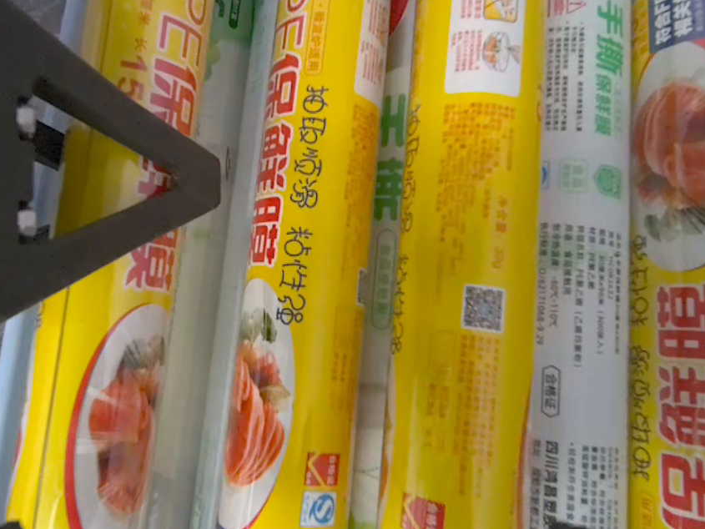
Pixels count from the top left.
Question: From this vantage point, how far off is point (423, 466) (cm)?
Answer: 15.0

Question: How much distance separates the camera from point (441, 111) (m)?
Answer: 0.165

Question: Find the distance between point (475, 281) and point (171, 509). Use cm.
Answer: 14.0

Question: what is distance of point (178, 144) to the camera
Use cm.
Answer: 14.8

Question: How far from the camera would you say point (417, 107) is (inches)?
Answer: 6.8

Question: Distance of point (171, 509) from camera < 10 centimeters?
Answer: Nope.

